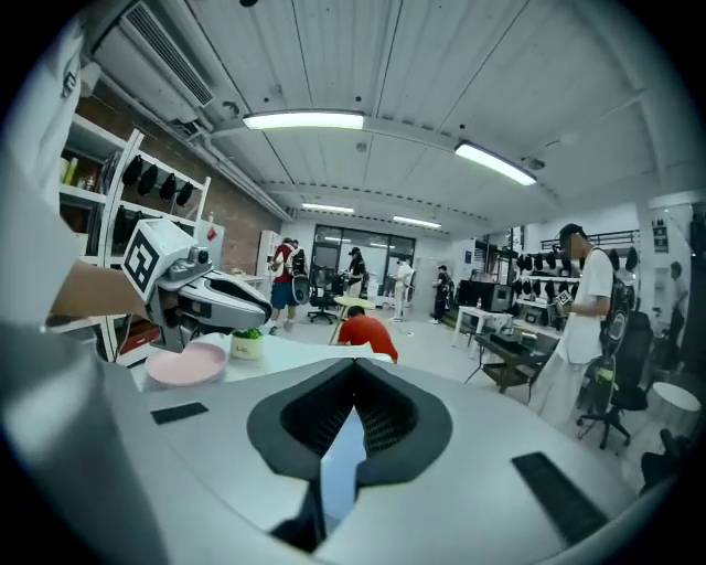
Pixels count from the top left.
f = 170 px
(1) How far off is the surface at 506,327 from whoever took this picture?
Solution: 222 centimeters
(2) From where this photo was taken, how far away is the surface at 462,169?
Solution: 202 centimeters
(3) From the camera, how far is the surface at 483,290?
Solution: 241 centimeters
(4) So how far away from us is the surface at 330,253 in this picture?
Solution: 481 centimeters
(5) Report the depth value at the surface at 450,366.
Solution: 202 centimeters
